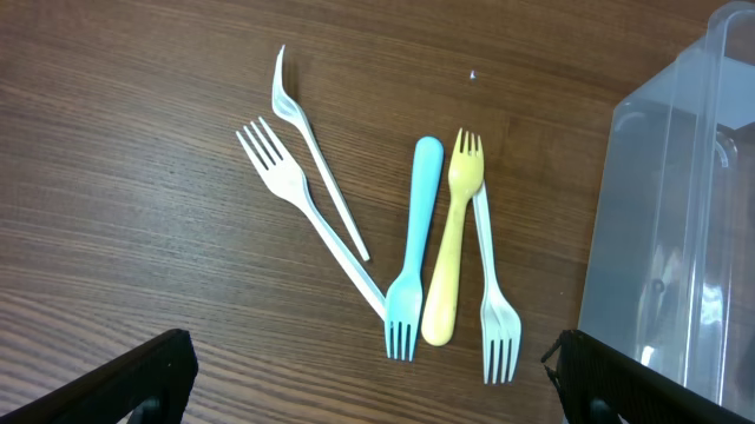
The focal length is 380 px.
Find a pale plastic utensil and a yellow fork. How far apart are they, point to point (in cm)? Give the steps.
Pale plastic utensil: pixel (405, 292), depth ≈ 26.1 cm
Yellow fork: pixel (465, 170), depth ≈ 28.2 cm
Difference across the image ≈ 9.7 cm
Depth difference = 28.2 − 26.1 = 2.1 cm
Distance = √(difference across the image² + depth difference²) = √(9.7² + 2.1²) = 9.9 cm
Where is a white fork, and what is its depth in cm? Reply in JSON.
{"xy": [501, 324], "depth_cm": 26.2}
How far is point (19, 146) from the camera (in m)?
0.260
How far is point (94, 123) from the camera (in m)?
0.269
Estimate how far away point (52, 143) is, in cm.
26.3
